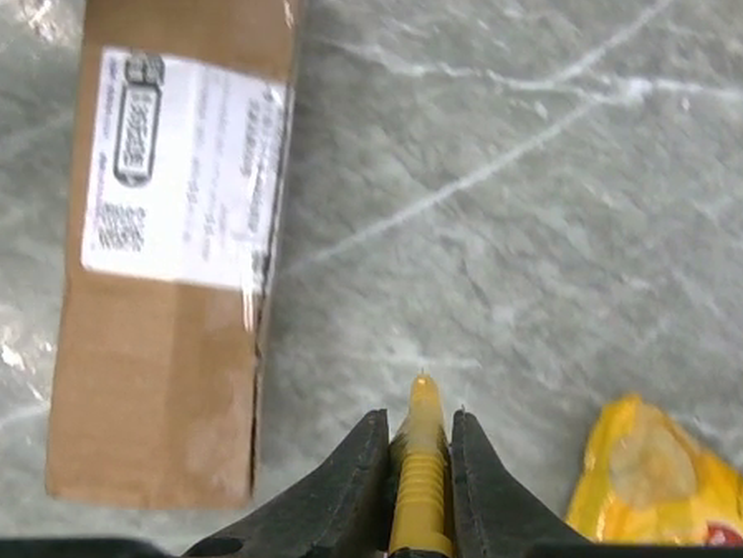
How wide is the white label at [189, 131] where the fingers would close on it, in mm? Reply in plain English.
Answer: The width across the white label at [189, 131] works out to 62mm.
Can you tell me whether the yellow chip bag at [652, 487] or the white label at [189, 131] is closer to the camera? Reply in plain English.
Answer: In the comparison between the yellow chip bag at [652, 487] and the white label at [189, 131], the closer to the camera is the white label.
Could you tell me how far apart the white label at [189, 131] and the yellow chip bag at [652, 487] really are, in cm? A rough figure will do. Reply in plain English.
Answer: Between the white label at [189, 131] and the yellow chip bag at [652, 487], the distance is 26cm.
